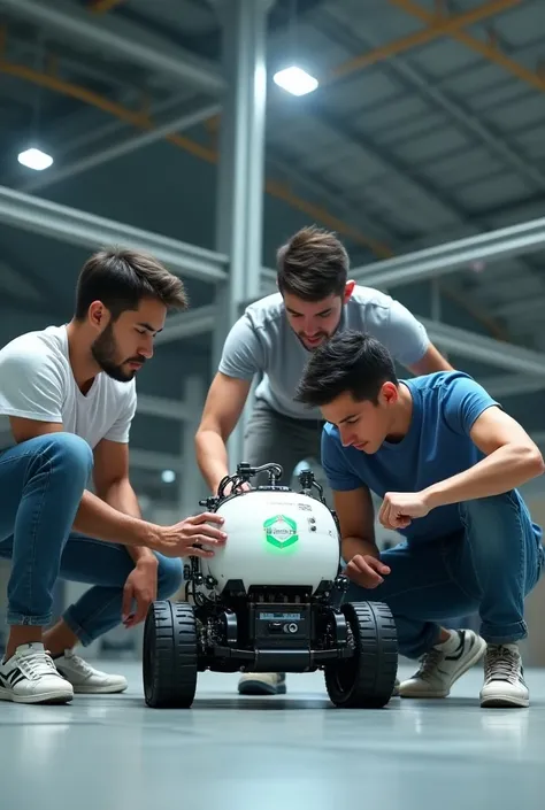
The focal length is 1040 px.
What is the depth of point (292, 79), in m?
4.480
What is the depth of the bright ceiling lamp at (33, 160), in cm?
602.1
